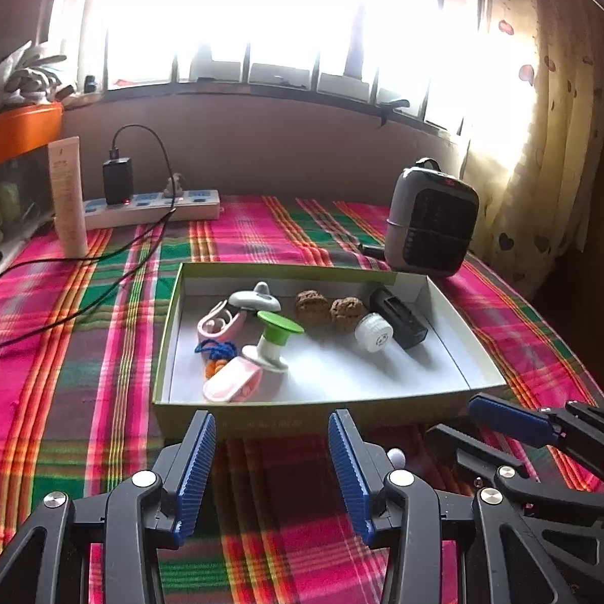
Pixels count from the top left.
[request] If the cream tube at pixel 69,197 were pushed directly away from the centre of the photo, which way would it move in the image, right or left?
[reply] left
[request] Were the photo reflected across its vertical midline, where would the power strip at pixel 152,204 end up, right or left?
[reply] right
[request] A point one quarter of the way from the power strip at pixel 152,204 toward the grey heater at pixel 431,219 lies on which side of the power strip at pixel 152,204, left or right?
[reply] right
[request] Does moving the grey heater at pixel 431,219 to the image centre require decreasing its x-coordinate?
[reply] yes
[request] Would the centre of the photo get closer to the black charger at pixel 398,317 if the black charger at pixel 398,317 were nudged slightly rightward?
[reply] no
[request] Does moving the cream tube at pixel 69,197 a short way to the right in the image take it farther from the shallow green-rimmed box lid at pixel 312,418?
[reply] no
